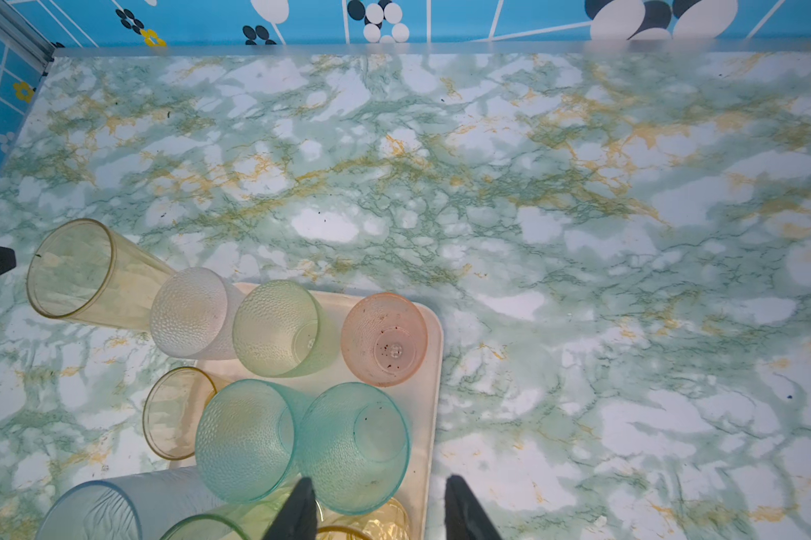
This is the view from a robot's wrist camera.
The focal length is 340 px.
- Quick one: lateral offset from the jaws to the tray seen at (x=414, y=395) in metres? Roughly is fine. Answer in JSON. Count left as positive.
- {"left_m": -0.04}
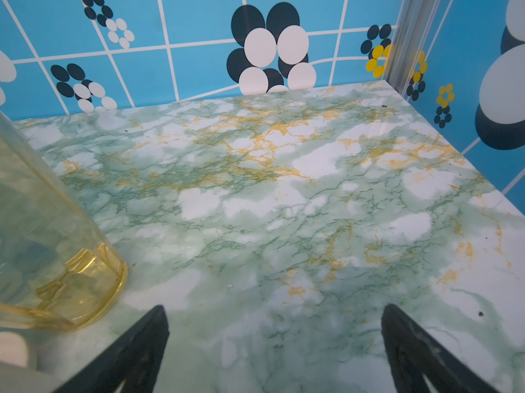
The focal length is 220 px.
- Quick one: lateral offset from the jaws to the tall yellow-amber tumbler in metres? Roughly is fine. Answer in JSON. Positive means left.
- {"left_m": 0.12}
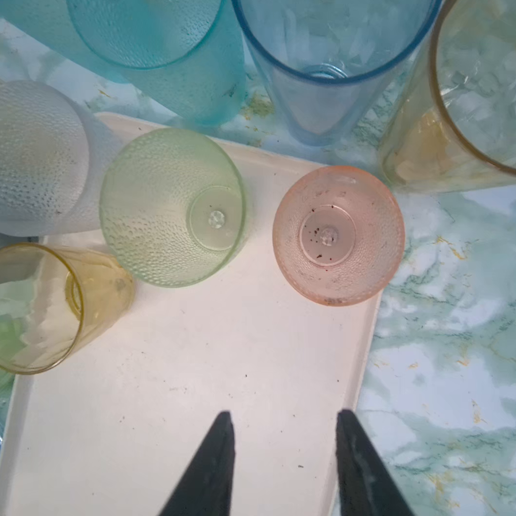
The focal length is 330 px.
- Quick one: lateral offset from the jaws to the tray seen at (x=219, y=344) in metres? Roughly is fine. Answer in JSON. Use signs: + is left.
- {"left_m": 0.05}
